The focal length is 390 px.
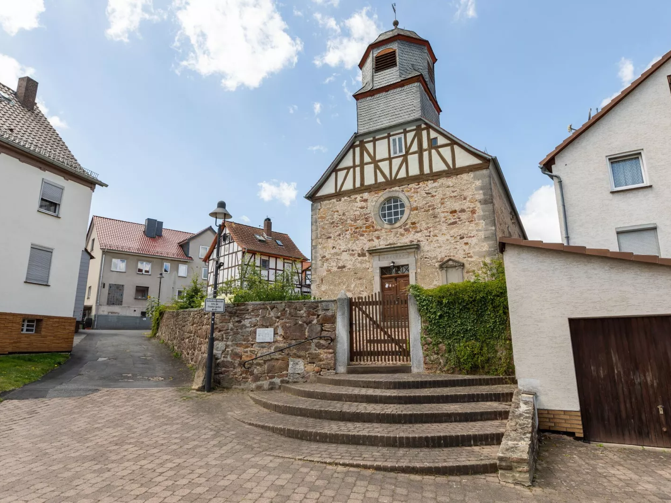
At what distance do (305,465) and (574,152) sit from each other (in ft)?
39.3

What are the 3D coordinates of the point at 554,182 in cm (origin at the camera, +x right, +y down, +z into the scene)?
(691, -219, 1208)

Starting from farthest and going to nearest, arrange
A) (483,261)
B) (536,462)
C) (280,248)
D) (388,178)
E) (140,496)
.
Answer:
(280,248), (388,178), (483,261), (536,462), (140,496)

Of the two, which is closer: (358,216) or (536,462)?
(536,462)

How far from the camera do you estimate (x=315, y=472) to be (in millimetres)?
4629

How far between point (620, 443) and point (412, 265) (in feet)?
30.3

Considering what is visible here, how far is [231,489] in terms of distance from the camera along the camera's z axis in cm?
413

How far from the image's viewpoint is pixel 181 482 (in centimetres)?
431

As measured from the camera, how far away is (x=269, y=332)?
9.64 metres

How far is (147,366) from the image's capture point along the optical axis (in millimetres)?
12518

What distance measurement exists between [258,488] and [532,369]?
4729 millimetres

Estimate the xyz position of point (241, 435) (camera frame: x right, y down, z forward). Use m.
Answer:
(-1.45, 2.85, 6.07)

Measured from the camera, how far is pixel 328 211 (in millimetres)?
16934

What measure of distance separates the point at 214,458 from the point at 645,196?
1246 centimetres

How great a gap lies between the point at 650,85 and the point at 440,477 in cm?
1293

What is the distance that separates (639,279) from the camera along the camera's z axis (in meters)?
5.98

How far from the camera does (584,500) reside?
3.90 m

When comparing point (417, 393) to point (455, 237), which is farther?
point (455, 237)

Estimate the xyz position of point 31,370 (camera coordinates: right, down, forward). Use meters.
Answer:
(-8.37, 3.27, 10.95)

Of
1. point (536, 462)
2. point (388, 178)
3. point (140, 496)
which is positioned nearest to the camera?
point (140, 496)

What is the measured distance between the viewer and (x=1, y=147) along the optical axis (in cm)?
1305

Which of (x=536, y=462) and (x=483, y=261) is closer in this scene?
(x=536, y=462)

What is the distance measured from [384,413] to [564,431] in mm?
2853
